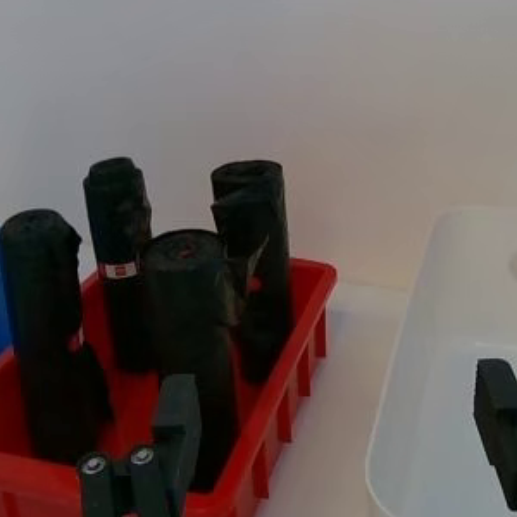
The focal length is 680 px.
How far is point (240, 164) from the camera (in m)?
0.447
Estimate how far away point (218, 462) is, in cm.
38.0
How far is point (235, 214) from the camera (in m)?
0.428
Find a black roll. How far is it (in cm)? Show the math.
Location: (66, 395)
Edge pixels: (12, 344), (81, 331)
Apparent size = √((81 - 12)² + (344 - 331)²) = 70 px
Actual size ≈ 3.8 cm
Distance = focal length · actual size / apparent size = 680 · 3.8 / 70 = 36.9 cm
